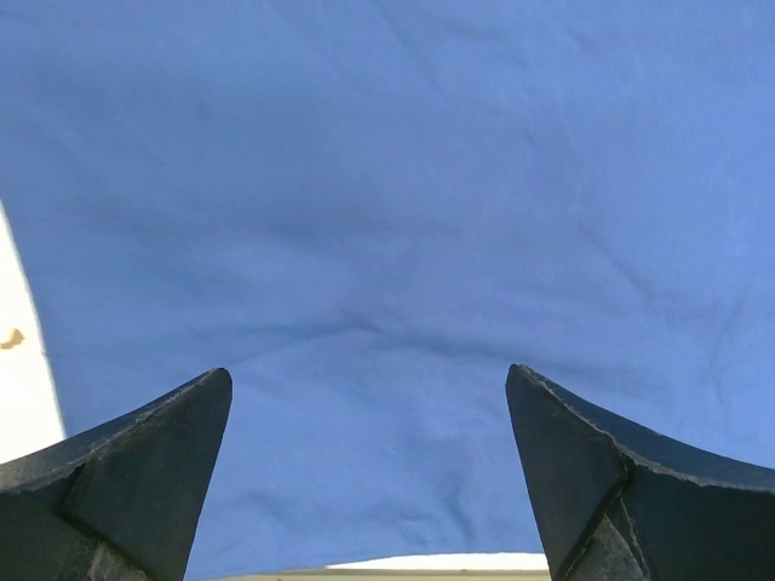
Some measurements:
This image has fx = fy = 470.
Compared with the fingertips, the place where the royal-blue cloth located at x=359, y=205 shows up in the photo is higher.
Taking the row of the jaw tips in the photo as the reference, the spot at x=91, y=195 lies above it.
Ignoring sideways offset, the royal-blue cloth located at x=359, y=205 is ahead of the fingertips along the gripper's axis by 10 cm.
